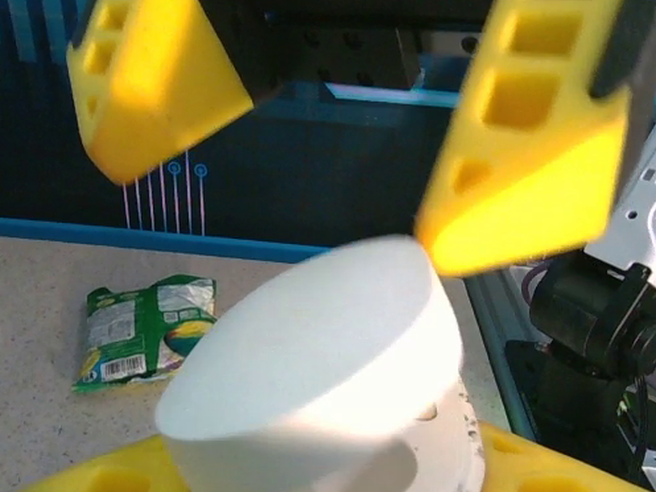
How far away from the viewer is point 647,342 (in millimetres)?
336

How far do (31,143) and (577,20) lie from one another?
772mm

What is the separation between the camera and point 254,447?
2.10 inches

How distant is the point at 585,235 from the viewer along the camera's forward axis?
9.6cm

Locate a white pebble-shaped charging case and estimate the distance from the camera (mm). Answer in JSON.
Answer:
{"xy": [325, 410], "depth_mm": 53}

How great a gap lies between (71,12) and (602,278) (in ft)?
2.126

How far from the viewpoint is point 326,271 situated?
7.5cm

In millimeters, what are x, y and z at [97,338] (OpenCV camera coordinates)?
(-208, 83, 459)

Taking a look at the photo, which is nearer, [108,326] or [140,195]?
[108,326]

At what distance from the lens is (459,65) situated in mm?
612

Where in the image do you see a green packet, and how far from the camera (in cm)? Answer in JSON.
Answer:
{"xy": [144, 331], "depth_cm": 46.0}

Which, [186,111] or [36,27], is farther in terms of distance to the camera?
[36,27]

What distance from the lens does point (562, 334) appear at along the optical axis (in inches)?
14.66

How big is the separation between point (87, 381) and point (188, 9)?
36.0 centimetres

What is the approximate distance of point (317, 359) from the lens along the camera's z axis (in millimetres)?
58

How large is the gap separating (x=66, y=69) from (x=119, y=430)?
0.486 metres

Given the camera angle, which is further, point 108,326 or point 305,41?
point 108,326

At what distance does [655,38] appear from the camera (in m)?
0.075

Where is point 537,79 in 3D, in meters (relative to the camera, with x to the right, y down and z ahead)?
(0.033, -0.026, 0.082)
